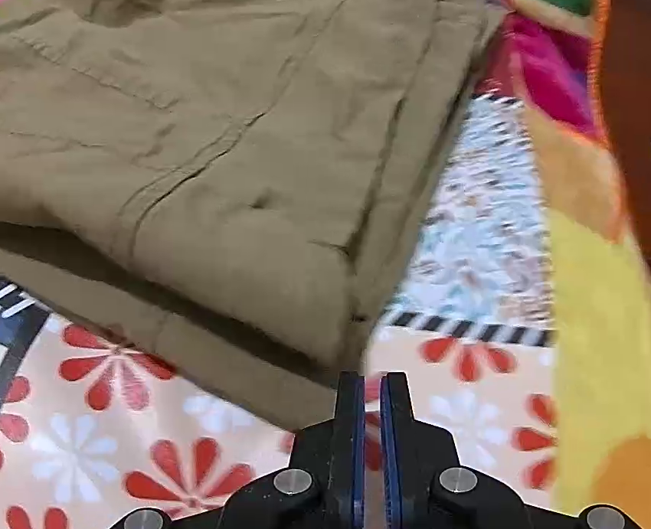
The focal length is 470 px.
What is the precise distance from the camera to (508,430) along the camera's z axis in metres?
0.14

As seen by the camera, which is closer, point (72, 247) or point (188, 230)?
point (188, 230)

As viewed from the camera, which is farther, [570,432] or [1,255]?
[1,255]

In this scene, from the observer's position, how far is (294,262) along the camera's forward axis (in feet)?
0.47

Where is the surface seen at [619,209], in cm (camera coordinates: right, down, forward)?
(18.2, -3.6, 25.3)

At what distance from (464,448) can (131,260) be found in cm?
12.1

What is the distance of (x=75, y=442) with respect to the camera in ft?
0.42

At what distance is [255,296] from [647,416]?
14.8cm

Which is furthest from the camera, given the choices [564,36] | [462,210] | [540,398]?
[564,36]

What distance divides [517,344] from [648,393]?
0.06 m

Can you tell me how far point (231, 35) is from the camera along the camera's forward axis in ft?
0.76

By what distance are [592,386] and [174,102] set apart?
0.21 m

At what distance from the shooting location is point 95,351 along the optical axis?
14.6 cm

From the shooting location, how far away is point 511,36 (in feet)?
0.95

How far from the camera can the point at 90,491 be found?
0.12 meters

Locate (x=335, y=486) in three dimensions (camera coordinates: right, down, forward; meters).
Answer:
(0.001, 0.039, 0.078)

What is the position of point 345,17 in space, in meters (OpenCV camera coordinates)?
(0.009, -0.138, 0.240)

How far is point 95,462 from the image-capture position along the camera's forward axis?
125 millimetres

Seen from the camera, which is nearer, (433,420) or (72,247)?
(433,420)

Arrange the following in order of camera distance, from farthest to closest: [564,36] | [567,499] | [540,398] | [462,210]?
[564,36] > [462,210] > [540,398] > [567,499]

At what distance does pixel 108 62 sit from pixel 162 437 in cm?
18.8

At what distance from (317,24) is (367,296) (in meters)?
0.16

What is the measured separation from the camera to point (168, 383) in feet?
0.47
